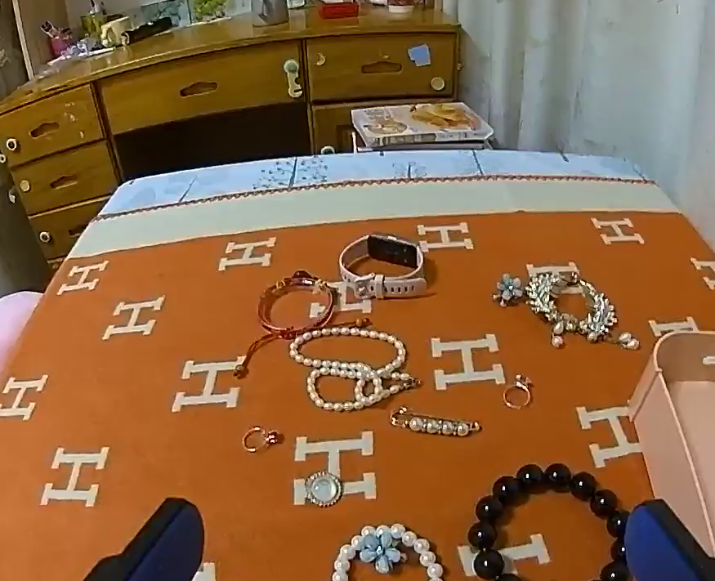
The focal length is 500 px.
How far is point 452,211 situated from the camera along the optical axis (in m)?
0.47

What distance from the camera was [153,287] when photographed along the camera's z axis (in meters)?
0.42

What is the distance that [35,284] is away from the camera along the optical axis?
131.5 cm

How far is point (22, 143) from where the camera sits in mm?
1050

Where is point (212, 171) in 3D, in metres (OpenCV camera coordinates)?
(-0.178, -0.149, 0.591)

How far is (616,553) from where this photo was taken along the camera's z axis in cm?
20.7

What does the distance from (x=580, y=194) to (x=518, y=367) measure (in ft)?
0.88

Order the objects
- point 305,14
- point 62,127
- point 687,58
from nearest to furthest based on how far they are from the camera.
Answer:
point 687,58 → point 62,127 → point 305,14

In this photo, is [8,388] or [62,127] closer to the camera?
[8,388]

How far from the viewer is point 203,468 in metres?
0.28

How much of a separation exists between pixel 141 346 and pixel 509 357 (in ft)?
0.89

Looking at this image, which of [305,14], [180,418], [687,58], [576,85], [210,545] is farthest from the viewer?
[305,14]

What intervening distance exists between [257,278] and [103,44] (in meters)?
1.31

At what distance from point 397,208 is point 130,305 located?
26.1 cm

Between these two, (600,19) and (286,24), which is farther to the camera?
(286,24)

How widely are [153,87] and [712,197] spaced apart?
110.6cm

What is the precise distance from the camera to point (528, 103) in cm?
80.7

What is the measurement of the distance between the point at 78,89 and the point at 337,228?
0.96m

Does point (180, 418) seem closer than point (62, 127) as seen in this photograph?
Yes

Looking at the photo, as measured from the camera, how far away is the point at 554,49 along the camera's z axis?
2.310 feet

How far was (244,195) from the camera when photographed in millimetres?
527

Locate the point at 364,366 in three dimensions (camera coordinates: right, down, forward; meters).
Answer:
(0.005, 0.048, 0.318)

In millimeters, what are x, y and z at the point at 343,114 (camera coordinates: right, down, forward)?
(-38, -409, 1121)
